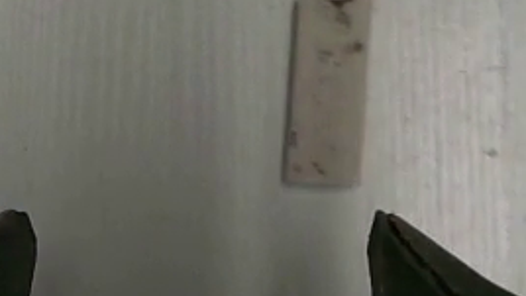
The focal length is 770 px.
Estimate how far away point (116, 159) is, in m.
0.230
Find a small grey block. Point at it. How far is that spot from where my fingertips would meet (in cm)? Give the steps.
Where the fingertips would meet: pixel (199, 232), depth: about 14.9 cm
Small grey block: pixel (330, 18), depth: about 21.3 cm
Forward = object depth - fingertip depth = 21.3 - 14.9 = 6.4 cm
Right of the fingertips: about 3.4 cm
Down from the fingertips: about -5.2 cm
Distance = sqrt(forward^2 + right^2 + down^2) = sqrt(6.4^2 + 3.4^2 + (-5.2)^2) = 8.9 cm
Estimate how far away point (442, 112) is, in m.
0.220
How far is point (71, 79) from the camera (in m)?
0.233
